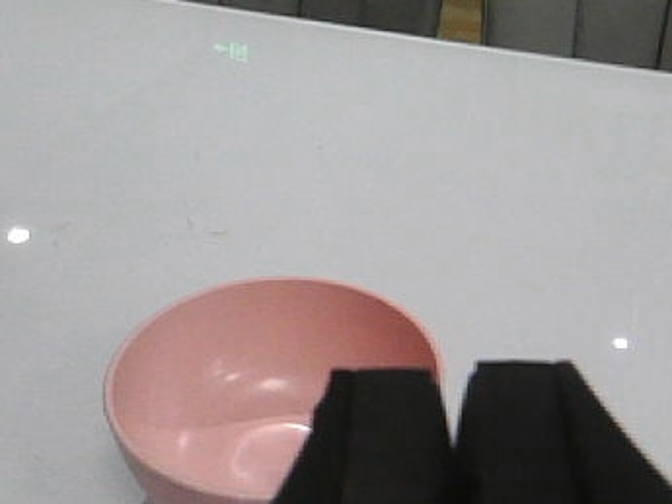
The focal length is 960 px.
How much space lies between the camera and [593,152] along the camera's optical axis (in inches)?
27.54

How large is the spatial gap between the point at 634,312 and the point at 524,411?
1.478 feet

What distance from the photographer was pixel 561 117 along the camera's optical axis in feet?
2.454

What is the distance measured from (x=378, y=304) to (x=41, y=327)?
0.183m

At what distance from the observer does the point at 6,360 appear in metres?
0.491

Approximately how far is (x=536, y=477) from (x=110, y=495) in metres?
0.352

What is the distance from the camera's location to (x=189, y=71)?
31.80 inches

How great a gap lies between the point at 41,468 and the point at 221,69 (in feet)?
1.488

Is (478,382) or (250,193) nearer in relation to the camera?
(478,382)

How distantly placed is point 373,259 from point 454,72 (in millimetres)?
310

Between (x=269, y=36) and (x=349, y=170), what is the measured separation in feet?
0.881

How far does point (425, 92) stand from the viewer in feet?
2.577

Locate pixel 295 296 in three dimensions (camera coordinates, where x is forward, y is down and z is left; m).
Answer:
(0.450, 0.020, 0.019)

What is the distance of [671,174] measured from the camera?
672 millimetres

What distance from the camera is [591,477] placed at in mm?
90

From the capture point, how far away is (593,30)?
126.4 centimetres

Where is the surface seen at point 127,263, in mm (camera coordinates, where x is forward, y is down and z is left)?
(563, 6, 117)

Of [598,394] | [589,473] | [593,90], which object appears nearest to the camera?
[589,473]

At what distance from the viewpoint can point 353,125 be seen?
0.728 meters

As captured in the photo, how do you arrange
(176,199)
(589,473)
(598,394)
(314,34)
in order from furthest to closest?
(314,34), (176,199), (598,394), (589,473)

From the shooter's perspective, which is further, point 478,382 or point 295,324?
point 295,324

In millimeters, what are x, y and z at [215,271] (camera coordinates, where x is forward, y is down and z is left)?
(558, 11, 68)

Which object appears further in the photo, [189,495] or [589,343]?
[589,343]
